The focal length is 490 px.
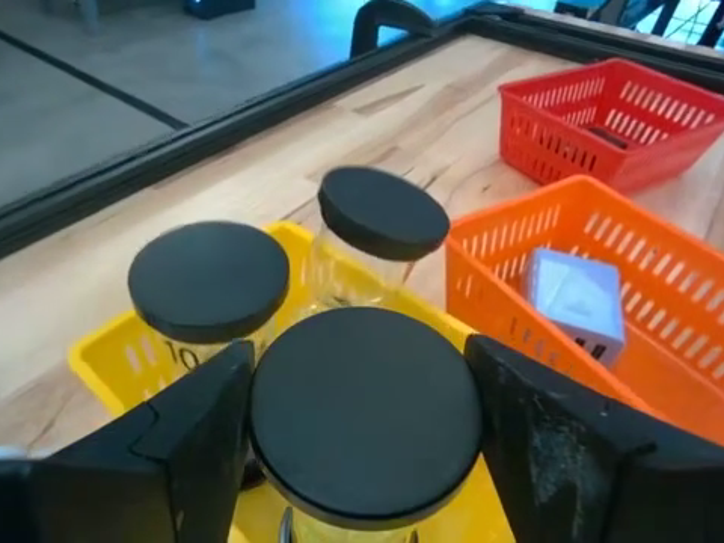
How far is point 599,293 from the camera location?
0.26 m

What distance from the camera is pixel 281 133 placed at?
0.41m

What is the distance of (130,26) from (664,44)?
341.1cm

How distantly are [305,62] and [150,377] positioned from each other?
300.9cm

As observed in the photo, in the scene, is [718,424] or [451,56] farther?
[451,56]

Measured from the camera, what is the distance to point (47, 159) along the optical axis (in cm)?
193.5

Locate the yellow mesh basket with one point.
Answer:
(106, 362)

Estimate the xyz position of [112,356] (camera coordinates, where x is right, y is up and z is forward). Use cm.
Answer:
(-9.3, -3.2, 17.3)

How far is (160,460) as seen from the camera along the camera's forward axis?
0.182ft

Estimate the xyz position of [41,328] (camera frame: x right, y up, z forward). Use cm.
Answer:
(-16.6, -2.9, 23.8)

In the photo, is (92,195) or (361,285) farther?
(92,195)

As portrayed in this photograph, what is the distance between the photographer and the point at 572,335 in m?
0.24

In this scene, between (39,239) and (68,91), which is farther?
(68,91)

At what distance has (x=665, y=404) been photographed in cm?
24.3

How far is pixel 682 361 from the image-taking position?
260 millimetres

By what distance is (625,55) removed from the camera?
57.6 centimetres

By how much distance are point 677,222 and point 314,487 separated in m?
0.38

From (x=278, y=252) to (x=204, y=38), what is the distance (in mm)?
3438

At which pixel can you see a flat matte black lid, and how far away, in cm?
(358, 411), 9.2 cm
